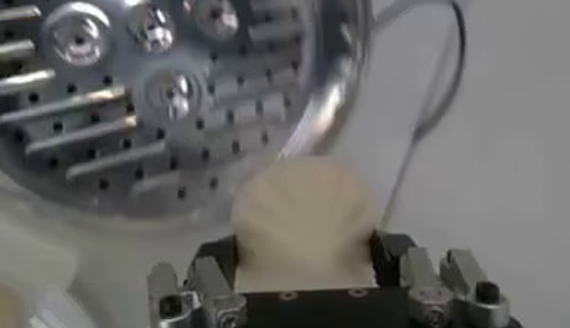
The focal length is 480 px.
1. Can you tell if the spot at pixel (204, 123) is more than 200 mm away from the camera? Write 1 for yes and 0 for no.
1
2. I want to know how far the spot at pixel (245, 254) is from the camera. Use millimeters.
About 231 mm from the camera.
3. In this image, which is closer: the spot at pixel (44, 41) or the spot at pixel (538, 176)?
Going with the spot at pixel (44, 41).
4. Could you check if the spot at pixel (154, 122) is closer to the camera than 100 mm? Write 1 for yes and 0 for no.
0
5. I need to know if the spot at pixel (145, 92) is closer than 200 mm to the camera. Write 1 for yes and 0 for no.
0
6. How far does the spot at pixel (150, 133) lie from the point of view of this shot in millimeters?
Roughly 343 mm from the viewpoint.
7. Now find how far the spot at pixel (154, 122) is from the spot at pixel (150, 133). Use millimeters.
I get 9 mm.
